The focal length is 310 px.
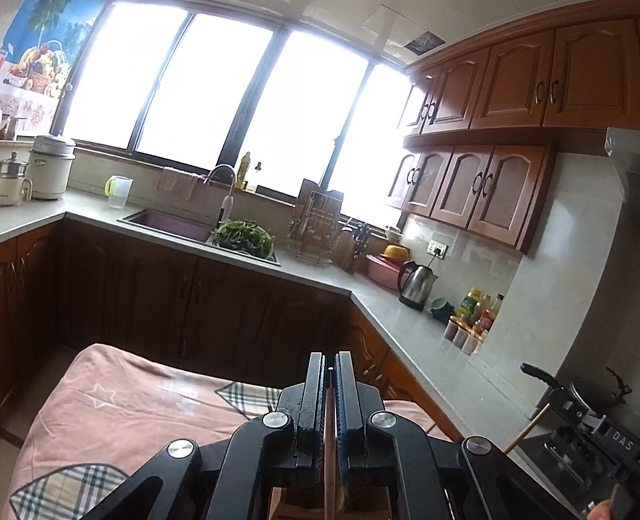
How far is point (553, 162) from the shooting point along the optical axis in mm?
858

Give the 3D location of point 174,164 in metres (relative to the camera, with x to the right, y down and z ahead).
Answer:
(-0.925, -0.621, 1.758)

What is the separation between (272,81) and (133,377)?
194.7 centimetres

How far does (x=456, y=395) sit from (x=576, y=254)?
0.590m

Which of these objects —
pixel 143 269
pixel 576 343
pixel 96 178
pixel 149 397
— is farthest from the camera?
pixel 96 178

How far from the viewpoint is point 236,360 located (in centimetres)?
142.2

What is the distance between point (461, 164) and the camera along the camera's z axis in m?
1.345

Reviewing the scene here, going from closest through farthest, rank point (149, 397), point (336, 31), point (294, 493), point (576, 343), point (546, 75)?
point (294, 493)
point (149, 397)
point (576, 343)
point (546, 75)
point (336, 31)

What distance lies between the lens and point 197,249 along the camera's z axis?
4.052 ft

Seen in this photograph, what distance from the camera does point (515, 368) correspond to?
32.71 inches

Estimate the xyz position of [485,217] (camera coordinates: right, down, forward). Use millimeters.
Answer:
(674, -185, 1127)

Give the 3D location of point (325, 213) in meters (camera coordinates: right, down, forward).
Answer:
(0.029, -0.264, 1.730)

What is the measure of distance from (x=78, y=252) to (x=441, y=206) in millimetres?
1739

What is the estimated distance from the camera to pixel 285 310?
1.407 m

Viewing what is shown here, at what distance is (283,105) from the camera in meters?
1.870

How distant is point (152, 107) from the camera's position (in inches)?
64.91

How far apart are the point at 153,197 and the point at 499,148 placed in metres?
1.819

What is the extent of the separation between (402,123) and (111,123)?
193.1 cm

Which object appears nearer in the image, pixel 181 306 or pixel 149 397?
pixel 149 397

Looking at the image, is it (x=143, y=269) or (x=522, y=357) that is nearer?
(x=522, y=357)

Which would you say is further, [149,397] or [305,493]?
[149,397]

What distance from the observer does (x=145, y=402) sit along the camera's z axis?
42.9 cm

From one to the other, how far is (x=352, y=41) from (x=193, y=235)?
1660mm
